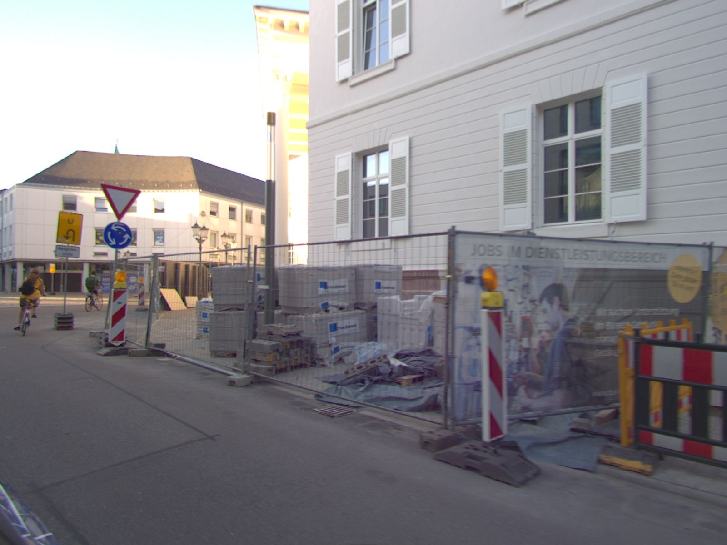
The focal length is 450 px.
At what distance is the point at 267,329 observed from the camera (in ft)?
24.3

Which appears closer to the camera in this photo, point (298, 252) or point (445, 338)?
point (445, 338)

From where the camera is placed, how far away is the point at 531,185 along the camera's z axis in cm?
995

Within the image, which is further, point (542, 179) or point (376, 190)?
point (376, 190)

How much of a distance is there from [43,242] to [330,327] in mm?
55175

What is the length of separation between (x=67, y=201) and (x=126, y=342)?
2031 inches

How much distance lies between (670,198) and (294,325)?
7.18m

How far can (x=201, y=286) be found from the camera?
28.9 m

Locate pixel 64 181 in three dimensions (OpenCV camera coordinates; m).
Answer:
(-34.50, -10.16, 52.47)

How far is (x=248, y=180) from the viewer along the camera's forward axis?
227 ft

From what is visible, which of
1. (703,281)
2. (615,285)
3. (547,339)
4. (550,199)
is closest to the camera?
(547,339)

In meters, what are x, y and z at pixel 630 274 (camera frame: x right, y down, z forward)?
(2.89, 0.03, 4.88)

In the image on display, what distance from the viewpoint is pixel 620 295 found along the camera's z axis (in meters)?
4.84

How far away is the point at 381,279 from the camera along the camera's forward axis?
9107 mm

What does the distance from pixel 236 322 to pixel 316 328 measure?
1.84m

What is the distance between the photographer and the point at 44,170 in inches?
2084

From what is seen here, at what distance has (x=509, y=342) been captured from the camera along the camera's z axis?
6.38 metres

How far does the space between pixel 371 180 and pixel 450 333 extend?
7.47 m

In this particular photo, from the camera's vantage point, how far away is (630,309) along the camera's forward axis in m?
4.85

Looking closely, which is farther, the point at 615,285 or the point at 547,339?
the point at 615,285

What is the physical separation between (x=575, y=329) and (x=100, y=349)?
880 centimetres

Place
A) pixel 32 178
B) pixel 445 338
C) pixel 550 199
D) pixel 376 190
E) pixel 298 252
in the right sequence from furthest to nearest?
pixel 32 178 → pixel 298 252 → pixel 376 190 → pixel 550 199 → pixel 445 338

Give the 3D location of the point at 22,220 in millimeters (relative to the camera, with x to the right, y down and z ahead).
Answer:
(-37125, -5493, 49623)
